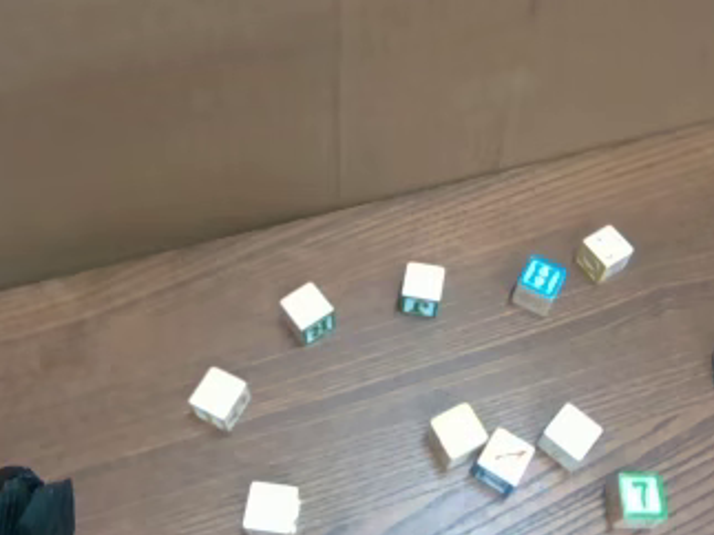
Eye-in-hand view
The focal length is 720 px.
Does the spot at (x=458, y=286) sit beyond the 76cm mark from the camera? no
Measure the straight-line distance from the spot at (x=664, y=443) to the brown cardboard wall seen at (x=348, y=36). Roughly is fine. 37cm
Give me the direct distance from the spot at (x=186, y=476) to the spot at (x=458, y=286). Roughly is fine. 26cm
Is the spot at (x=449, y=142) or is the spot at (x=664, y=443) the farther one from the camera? the spot at (x=449, y=142)
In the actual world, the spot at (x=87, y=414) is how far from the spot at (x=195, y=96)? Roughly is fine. 25cm
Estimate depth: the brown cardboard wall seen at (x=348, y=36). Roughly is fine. 49cm
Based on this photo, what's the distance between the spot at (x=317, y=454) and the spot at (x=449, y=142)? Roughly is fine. 28cm
